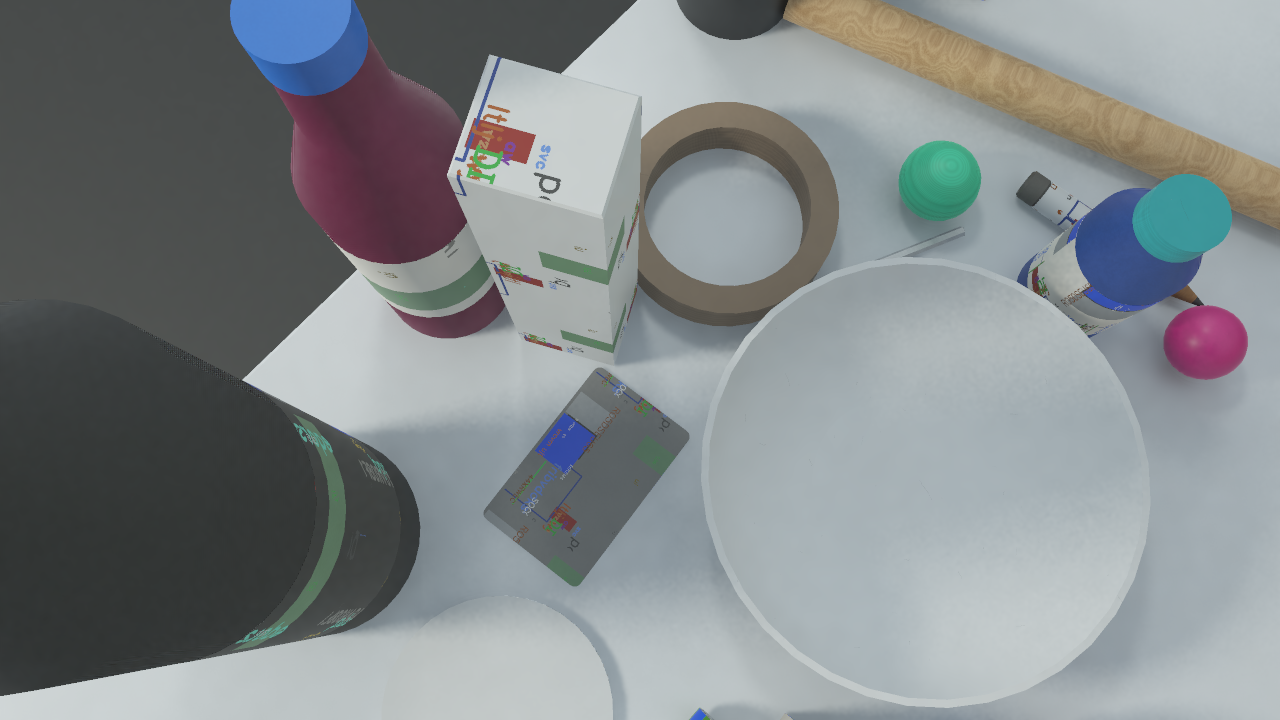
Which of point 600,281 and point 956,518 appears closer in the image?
point 600,281

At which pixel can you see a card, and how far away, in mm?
(586, 476), 461 mm

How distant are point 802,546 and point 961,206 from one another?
0.17 meters

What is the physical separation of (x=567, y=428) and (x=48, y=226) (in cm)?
92.0

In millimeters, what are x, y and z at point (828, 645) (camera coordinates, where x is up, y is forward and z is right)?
(-116, 417, 77)

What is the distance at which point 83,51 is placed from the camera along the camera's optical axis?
1169 millimetres

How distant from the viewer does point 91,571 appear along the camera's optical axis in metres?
0.21

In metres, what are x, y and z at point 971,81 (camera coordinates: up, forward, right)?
(0.131, 0.483, 0.156)

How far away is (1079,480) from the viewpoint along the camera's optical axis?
440 mm

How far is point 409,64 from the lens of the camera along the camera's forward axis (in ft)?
3.84

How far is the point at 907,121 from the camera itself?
0.50 metres

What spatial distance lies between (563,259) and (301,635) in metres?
0.17

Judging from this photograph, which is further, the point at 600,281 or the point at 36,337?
the point at 600,281

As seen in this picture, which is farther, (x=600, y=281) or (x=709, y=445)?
(x=709, y=445)

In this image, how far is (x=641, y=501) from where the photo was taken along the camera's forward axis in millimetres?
459

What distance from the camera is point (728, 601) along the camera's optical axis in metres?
0.45

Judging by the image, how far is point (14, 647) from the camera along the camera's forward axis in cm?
20.6

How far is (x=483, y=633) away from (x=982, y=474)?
232mm
